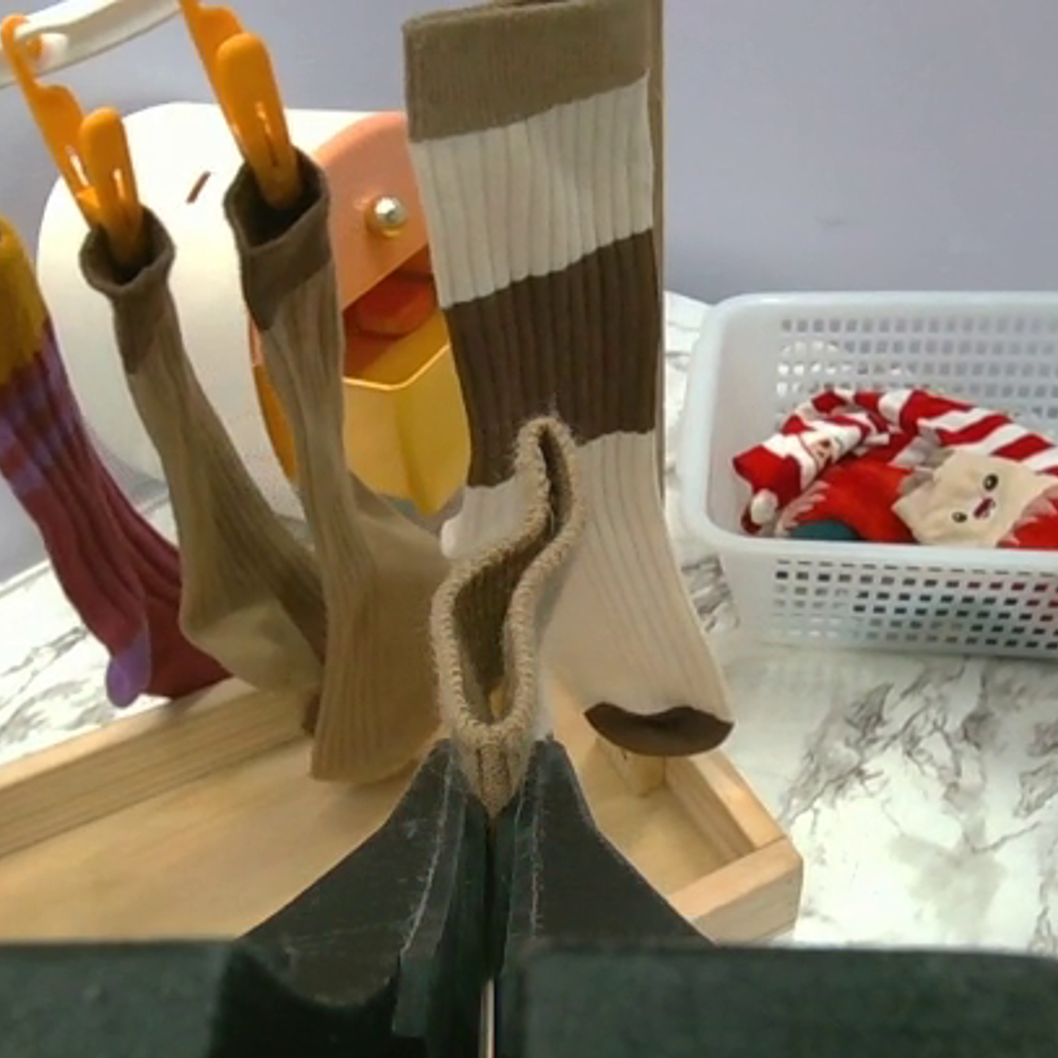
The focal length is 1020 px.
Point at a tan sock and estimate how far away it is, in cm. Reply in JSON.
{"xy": [495, 604], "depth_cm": 13.4}
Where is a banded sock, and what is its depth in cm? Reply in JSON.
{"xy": [250, 599], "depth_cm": 43.0}
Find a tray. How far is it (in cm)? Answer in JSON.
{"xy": [175, 820], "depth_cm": 53.4}
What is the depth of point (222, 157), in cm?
54.2
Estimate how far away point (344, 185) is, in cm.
54.4
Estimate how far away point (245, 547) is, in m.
0.41
